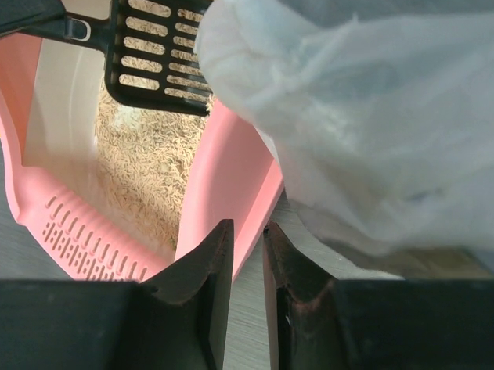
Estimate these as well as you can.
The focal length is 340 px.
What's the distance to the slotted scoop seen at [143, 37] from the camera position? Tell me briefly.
Approximately 275 mm.

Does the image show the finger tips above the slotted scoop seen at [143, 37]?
No.

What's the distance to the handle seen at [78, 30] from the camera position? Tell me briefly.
Approximately 247 mm.

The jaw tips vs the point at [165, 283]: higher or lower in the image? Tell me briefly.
The jaw tips are higher in the image.

